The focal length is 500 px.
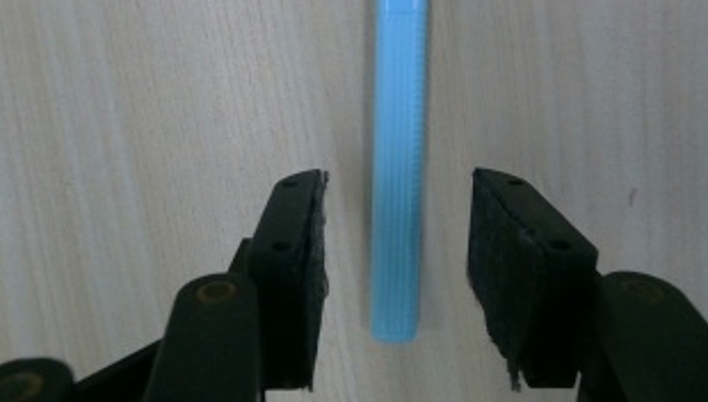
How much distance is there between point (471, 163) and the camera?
13.0 cm

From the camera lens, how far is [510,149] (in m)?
0.129

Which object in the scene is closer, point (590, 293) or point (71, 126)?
point (590, 293)

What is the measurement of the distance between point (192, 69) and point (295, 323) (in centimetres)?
8.6

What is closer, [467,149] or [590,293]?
[590,293]

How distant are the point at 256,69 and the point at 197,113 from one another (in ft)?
0.065

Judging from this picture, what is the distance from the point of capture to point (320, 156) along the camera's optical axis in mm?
132

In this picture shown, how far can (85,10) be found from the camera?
13.0cm

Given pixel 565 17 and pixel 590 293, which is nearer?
pixel 590 293

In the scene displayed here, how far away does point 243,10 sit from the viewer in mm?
128

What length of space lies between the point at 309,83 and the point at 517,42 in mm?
55

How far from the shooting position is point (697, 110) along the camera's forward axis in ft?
0.409

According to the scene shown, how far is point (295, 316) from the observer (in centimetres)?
7.2

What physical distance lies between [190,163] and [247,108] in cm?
2.2

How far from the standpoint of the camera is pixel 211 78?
0.131 m

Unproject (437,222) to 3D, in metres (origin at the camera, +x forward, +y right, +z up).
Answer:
(0.133, 0.022, -0.006)

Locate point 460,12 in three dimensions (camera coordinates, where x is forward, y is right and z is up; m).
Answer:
(0.124, 0.027, 0.048)

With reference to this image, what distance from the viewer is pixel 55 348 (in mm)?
145

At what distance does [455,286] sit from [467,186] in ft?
0.090

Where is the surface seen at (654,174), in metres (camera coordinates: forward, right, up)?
(0.128, 0.078, 0.007)
